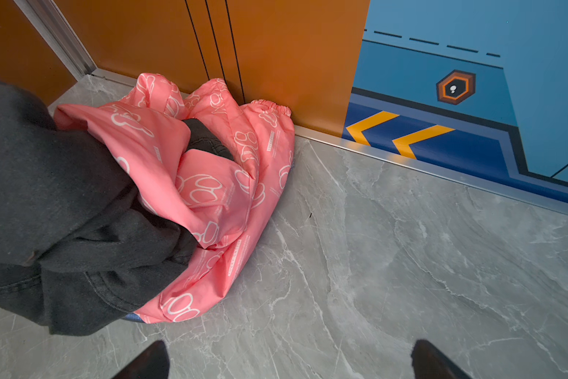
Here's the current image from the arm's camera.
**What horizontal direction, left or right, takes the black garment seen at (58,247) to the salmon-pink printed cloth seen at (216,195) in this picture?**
right

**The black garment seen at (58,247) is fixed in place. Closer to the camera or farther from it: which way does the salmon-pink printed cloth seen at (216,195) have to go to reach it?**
closer

